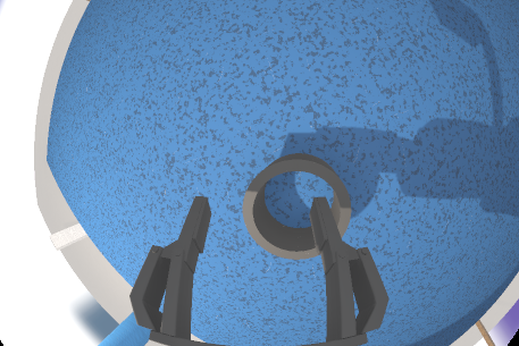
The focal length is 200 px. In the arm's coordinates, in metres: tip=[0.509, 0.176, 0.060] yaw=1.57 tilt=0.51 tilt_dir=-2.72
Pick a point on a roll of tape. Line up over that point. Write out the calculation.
Roll of tape: pixel (283, 234)
Spot straight below the gripper: (275, 183)
Gap right in the picture ≈ 0.013 m
Gap up in the picture ≈ -0.050 m
Picture right, in the arm's axes = (cos(yaw), sin(yaw)) = (cos(1.57), sin(1.57)) = (0.001, 1.000)
Picture up, in the arm's axes = (-sin(yaw), cos(yaw)) = (-1.000, 0.001)
Move = gap right × picture right + gap up × picture up = 0.013 × (0.001, 1.000) + (-0.050) × (-1.000, 0.001) = (0.050, 0.013) m
Target = tip + move = (0.509, 0.176) + (0.050, 0.013) = (0.559, 0.189) m
Length of the move = √(0.050² + 0.013²) = 0.052 m
Lined up before moving (within 0.02 m)? 0.052 ≥ 0.02, so no
